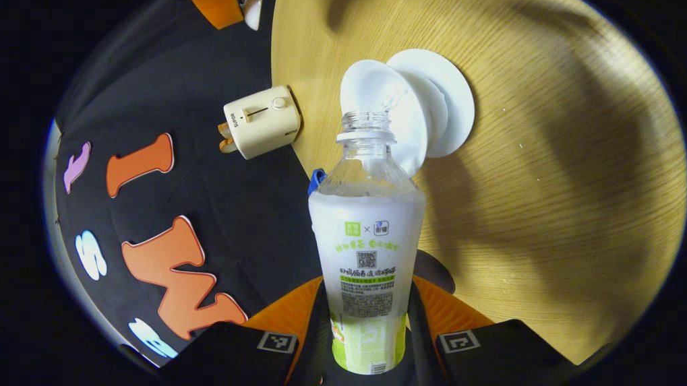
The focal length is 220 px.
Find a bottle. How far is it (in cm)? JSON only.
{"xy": [366, 204], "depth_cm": 8.5}
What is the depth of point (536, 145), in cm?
11.0
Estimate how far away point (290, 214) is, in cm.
61.6
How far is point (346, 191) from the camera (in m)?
0.09
